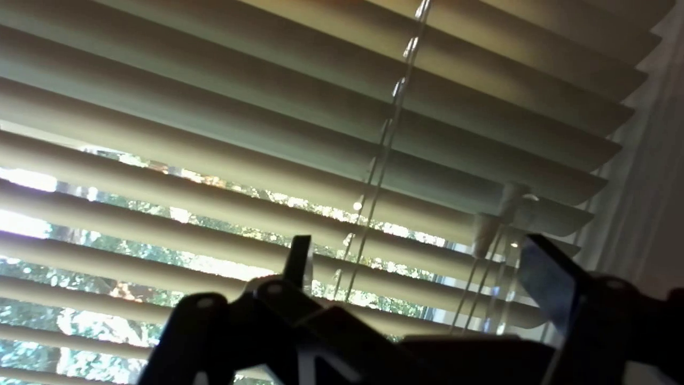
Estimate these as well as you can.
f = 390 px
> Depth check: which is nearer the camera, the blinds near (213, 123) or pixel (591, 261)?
The blinds near (213, 123) is nearer.
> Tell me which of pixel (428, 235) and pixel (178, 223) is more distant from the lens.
That would be pixel (428, 235).
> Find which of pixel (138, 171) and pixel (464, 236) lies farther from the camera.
Pixel (464, 236) sits farther back.
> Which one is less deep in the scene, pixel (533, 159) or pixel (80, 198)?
Going with pixel (80, 198).
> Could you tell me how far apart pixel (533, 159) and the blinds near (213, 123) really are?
The distance is about 164 millimeters.
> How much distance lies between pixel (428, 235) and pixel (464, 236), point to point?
Just about 20 millimeters.
